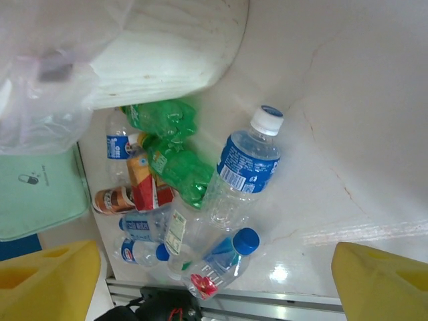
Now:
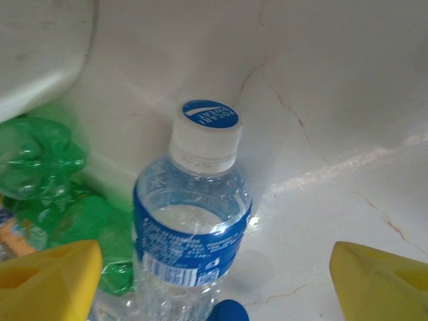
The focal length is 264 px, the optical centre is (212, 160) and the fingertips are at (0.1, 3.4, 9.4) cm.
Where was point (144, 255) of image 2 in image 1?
[223, 167]
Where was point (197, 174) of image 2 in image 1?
[260, 133]
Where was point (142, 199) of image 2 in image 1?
[232, 139]
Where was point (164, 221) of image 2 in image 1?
[240, 148]
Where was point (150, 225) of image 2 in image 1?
[233, 150]
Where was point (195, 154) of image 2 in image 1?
[261, 124]
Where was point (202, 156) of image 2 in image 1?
[264, 126]
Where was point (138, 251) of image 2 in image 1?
[219, 167]
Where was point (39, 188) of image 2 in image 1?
[173, 135]
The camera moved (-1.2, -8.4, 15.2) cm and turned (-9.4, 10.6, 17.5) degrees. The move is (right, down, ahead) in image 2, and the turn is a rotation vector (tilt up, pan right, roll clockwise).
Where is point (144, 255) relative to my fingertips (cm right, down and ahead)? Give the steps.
Match in image 1: (223, 167)
Lens distortion: small
With the camera's turn undone = (223, 167) rotated by (9.4, -10.6, -17.5) degrees = (169, 128)
Disparity in y = 128 - 255 = -127 px
Pixels from centre = 128 - 160 = -32 px
Depth = (focal length * move down - pixels from centre * move ahead) / disparity = (264 * (-8.4) - (-32) * 15.2) / (-127) = (-2217.6 - (-486.4)) / (-127) = -1731.2 / (-127) = 13.6 cm
Right of the camera = (x - centre x) * depth / focal length = (144 - 212) * 13.6 / 264 = -3.5 cm
Down from the camera = (y - centre y) * depth / focal length = (255 - 160) * 13.6 / 264 = 4.9 cm
From the fingertips = (right, down, depth) - fingertips = (-3.5, 4.9, 13.6) - (0.1, 3.4, 9.4) = (-3.6, 1.5, 4.2) cm
Would the fingertips close on that exact spot? no
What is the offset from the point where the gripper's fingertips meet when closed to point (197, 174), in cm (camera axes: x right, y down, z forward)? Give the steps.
Match in image 1: (260, 133)
Lens distortion: small
With the camera's turn undone = (260, 133) rotated by (9.4, -10.6, -17.5) degrees = (195, 83)
Disparity in y = 83 - 174 = -91 px
Pixels from centre = 83 - 160 = -77 px
Depth = (focal length * move down - pixels from centre * move ahead) / disparity = (264 * (-8.4) - (-77) * 15.2) / (-91) = (-2217.6 - (-1170.4)) / (-91) = -1047.2 / (-91) = 11.5 cm
Right of the camera = (x - centre x) * depth / focal length = (197 - 212) * 11.5 / 264 = -0.7 cm
Down from the camera = (y - centre y) * depth / focal length = (174 - 160) * 11.5 / 264 = 0.6 cm
From the fingertips = (right, down, depth) - fingertips = (-0.7, 0.6, 11.5) - (0.1, 3.4, 9.4) = (-0.8, -2.8, 2.1) cm
Would the fingertips close on that exact spot? no
